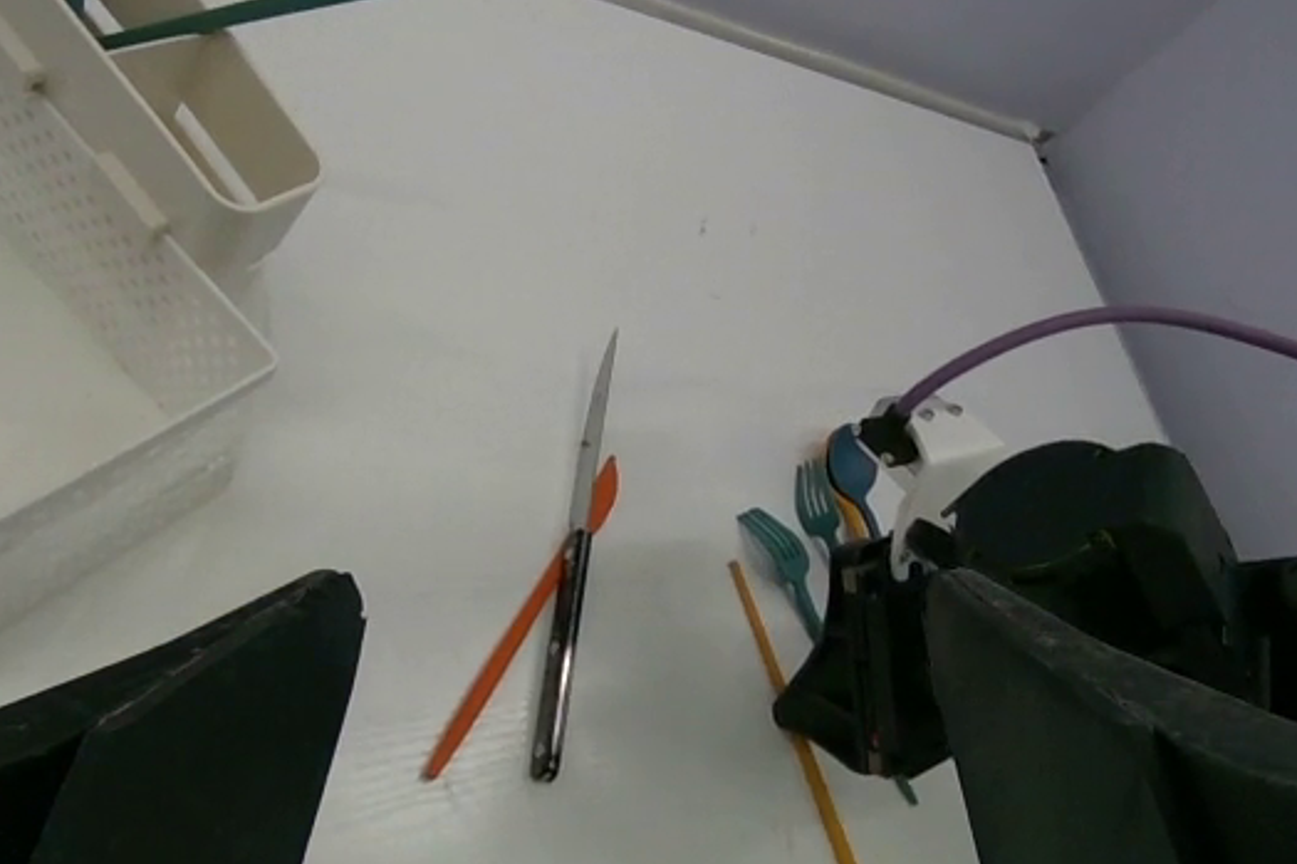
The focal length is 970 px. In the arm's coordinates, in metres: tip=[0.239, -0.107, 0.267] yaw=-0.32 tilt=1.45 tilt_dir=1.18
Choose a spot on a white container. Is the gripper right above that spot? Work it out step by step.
White container: pixel (68, 375)
Spot straight below the gripper: (286, 856)
Error right in the image ≈ -0.118 m
Error up in the image ≈ 0.166 m
Image right, in the arm's axes = (cos(yaw), sin(yaw)) = (cos(-0.32), sin(-0.32)) = (0.949, -0.315)
Image up, in the arm's axes = (-sin(yaw), cos(yaw)) = (0.315, 0.949)
Move = error right * image right + error up * image up = -0.118 * (0.949, -0.315) + 0.166 * (0.315, 0.949) = (-0.060, 0.195) m
Target = tip + move = (0.239, -0.107) + (-0.060, 0.195) = (0.179, 0.088) m
Distance to move = sqrt((-0.060)^2 + 0.195^2) = 0.204 m
Lined up (within 0.02 m)? 0.204 >= 0.02, so no
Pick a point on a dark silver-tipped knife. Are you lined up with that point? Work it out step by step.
Dark silver-tipped knife: pixel (575, 553)
Spot straight below the gripper: (286, 856)
Error right in the image ≈ 0.100 m
Error up in the image ≈ 0.143 m
Image right, in the arm's axes = (cos(yaw), sin(yaw)) = (cos(-0.32), sin(-0.32)) = (0.949, -0.315)
Image up, in the arm's axes = (-sin(yaw), cos(yaw)) = (0.315, 0.949)
Move = error right * image right + error up * image up = 0.100 * (0.949, -0.315) + 0.143 * (0.315, 0.949) = (0.140, 0.104) m
Target = tip + move = (0.239, -0.107) + (0.140, 0.104) = (0.379, -0.003) m
Distance to move = sqrt(0.140^2 + 0.104^2) = 0.174 m
Lined up (within 0.02 m)? 0.174 >= 0.02, so no
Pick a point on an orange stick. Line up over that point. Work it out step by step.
Orange stick: pixel (607, 481)
Spot straight below the gripper: (286, 856)
Error right in the image ≈ 0.120 m
Error up in the image ≈ 0.191 m
Image right, in the arm's axes = (cos(yaw), sin(yaw)) = (cos(-0.32), sin(-0.32)) = (0.949, -0.315)
Image up, in the arm's axes = (-sin(yaw), cos(yaw)) = (0.315, 0.949)
Move = error right * image right + error up * image up = 0.120 * (0.949, -0.315) + 0.191 * (0.315, 0.949) = (0.174, 0.143) m
Target = tip + move = (0.239, -0.107) + (0.174, 0.143) = (0.413, 0.036) m
Distance to move = sqrt(0.174^2 + 0.143^2) = 0.225 m
Lined up to begin with (within 0.02 m)? 0.225 >= 0.02, so no
